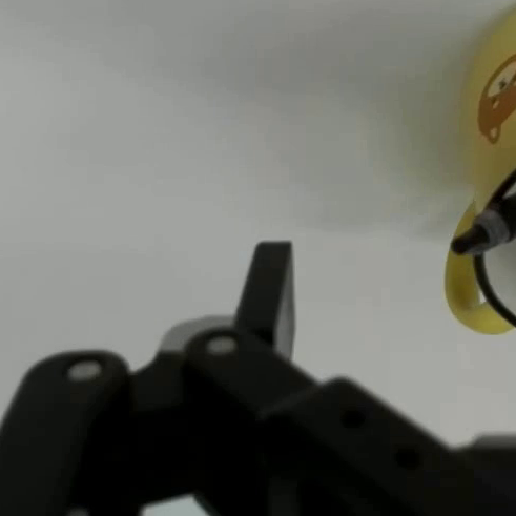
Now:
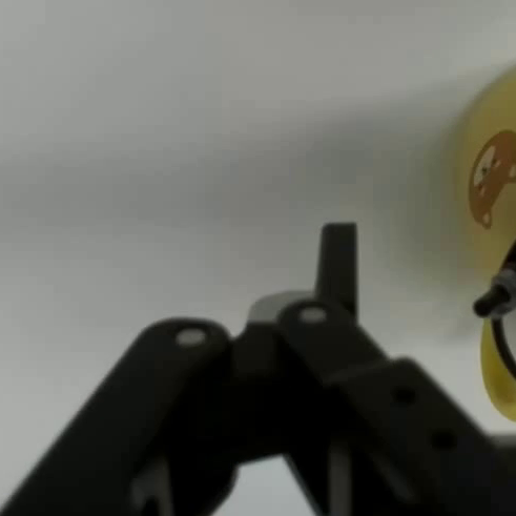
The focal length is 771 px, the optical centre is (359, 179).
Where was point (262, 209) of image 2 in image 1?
[266, 73]
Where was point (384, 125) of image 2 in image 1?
[409, 15]
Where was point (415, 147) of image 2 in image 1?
[434, 44]
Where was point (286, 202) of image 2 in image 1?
[292, 71]
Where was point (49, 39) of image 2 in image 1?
out of view
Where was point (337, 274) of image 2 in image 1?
on the gripper
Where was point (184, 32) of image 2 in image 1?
out of view
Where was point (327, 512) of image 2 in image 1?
on the gripper
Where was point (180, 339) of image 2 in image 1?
on the gripper
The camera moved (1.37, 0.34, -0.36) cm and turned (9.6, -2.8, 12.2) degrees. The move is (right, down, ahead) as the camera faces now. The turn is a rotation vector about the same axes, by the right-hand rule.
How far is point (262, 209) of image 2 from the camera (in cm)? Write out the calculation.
Same point in image 1: (266, 73)
Lens distortion: small
With the camera's turn undone = (266, 73) rotated by (-9.6, 2.8, -12.2) degrees = (298, 220)
Shift in x = 298 − 262 = 36 px
Pixels from centre = 298 − 359 = -61 px
Depth = (focal length × move right − pixels from centre × move ahead) ÷ shift = (771 × 1.37 − (-61) × (-0.36)) ÷ 36 = (1056.27 − 21.96) ÷ 36 = 1034.31 ÷ 36 = 28.7 cm
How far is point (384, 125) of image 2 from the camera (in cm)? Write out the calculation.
Same point in image 1: (409, 15)
Lens distortion: small
With the camera's turn undone = (409, 15) rotated by (-9.6, 2.8, -12.2) degrees = (424, 135)
Shift in x = 424 − 384 = 40 px
Pixels from centre = 424 − 359 = 65 px
Depth = (focal length × move right − pixels from centre × move ahead) ÷ shift = (771 × 1.37 − 65 × (-0.36)) ÷ 40 = (1056.27 − (-23.4)) ÷ 40 = 1079.67 ÷ 40 = 27.0 cm
